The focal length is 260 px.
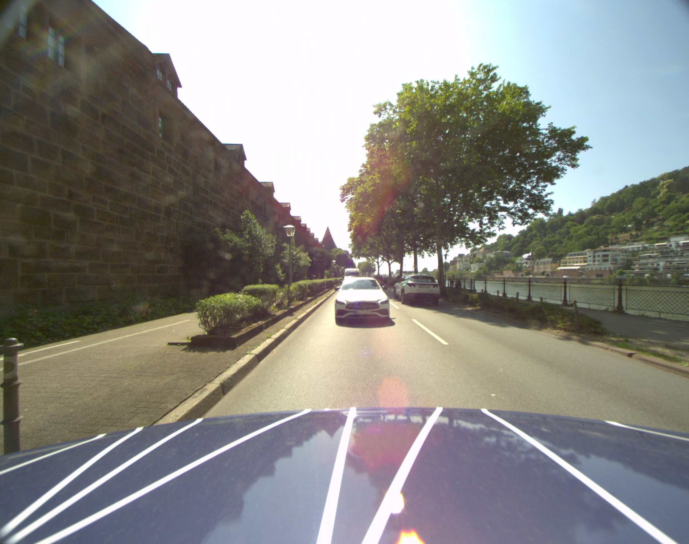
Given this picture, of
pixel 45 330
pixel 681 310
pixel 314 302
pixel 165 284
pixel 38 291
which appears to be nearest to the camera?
pixel 45 330

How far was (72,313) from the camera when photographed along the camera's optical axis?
23.8 feet

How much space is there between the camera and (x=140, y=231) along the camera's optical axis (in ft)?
31.4

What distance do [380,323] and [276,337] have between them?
12.2 feet

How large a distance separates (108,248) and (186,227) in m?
4.22

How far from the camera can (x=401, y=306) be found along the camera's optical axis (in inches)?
521

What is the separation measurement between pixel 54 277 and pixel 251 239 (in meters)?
8.68

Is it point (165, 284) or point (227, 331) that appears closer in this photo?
point (227, 331)

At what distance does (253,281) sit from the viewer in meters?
15.6

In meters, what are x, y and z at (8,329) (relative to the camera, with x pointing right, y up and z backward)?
(-6.64, -1.14, -5.28)

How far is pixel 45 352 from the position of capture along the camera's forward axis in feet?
17.1

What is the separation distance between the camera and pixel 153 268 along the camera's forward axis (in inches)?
399

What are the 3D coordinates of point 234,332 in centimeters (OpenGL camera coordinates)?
(-249, -138, -585)

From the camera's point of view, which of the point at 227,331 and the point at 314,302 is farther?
the point at 314,302

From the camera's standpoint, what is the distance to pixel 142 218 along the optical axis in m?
9.52

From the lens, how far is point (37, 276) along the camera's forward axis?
6.50m

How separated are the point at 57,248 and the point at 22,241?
71 cm

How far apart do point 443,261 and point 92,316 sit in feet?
75.7

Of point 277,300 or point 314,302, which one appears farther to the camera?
point 314,302

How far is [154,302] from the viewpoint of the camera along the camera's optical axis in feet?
33.1

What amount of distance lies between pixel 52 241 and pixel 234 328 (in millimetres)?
5410

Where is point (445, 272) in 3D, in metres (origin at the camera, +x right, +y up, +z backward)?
(10.82, -0.04, -26.73)

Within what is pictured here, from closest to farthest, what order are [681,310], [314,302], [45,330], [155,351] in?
[155,351], [45,330], [681,310], [314,302]
